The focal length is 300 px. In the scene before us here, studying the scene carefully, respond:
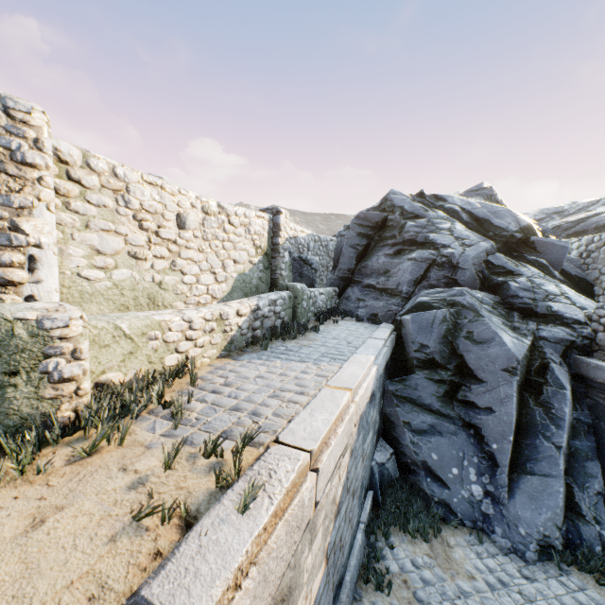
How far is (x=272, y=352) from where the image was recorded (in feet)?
19.1

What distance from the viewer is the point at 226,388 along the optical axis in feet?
13.2

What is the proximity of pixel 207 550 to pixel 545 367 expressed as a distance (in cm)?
777

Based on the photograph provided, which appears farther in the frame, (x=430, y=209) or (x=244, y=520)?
(x=430, y=209)

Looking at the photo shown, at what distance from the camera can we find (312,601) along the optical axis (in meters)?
3.00

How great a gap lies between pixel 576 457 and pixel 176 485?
769cm

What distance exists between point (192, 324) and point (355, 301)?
7169 mm

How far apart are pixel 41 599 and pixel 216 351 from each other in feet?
12.6

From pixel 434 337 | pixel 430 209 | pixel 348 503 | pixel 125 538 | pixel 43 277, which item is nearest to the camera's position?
pixel 125 538

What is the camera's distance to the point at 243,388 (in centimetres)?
406

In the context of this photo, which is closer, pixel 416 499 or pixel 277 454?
pixel 277 454

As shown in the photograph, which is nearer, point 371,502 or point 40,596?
point 40,596

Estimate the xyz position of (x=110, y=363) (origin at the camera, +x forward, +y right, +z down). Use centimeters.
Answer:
(342, -217, 69)

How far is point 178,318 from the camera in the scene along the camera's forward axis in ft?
14.2

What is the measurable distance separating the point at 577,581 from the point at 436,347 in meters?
4.40

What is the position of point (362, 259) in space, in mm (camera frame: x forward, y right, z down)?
(11445, 2271, -1627)

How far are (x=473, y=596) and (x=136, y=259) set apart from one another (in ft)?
24.1

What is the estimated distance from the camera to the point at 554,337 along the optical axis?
6.82 meters

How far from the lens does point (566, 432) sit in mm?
5898

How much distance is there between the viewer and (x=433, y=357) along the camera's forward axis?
7.20 m

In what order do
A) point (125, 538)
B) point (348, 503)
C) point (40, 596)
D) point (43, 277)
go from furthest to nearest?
point (348, 503)
point (43, 277)
point (125, 538)
point (40, 596)

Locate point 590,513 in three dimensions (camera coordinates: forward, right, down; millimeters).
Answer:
(5672, 5397, 3961)

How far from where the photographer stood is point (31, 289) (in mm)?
3244
